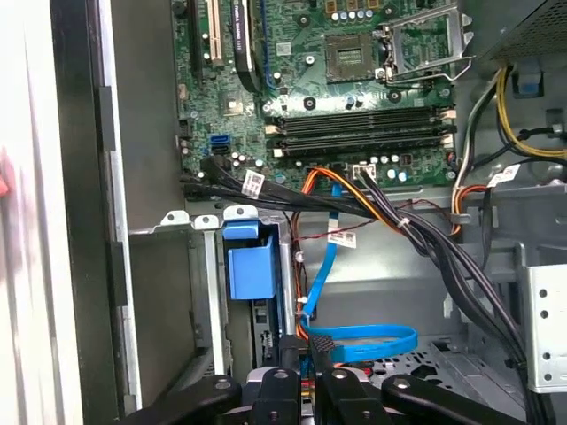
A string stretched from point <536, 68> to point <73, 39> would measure 355 millimeters.
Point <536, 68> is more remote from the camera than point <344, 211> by 42 millimeters.
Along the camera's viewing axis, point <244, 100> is 320 millimeters out.
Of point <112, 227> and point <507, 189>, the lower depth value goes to point <112, 227>.
